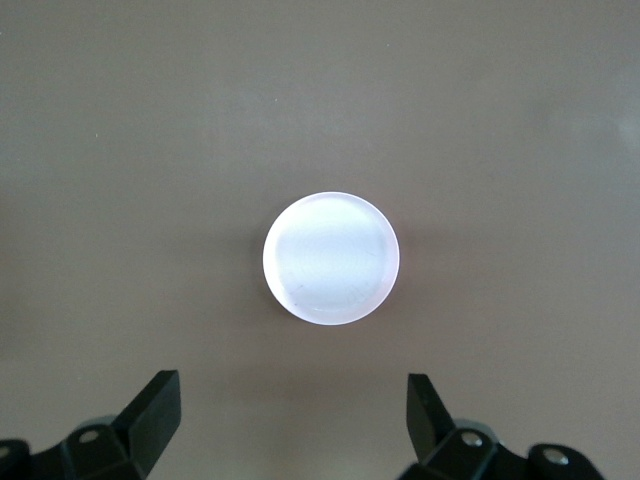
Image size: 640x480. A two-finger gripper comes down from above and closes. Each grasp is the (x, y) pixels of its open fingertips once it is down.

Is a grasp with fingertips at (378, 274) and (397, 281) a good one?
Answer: Yes

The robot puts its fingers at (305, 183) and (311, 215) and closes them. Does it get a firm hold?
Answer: Yes

